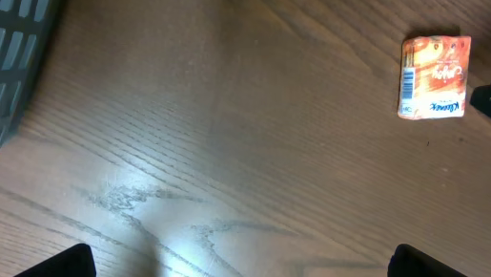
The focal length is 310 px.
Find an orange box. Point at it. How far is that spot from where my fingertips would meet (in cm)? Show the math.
Where the fingertips would meet: at (237, 261), depth: about 9.5 cm
Orange box: at (434, 54), depth: about 27.6 cm
Ahead = object depth - fingertip depth = 27.6 - 9.5 = 18.1 cm
Right of the fingertips: about 17.5 cm
Down from the fingertips: about -12.1 cm
Distance = sqrt(ahead^2 + right^2 + down^2) = sqrt(18.1^2 + 17.5^2 + (-12.1)^2) = 27.9 cm
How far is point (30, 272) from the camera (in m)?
0.075
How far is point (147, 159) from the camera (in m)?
0.294
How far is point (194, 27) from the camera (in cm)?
27.3
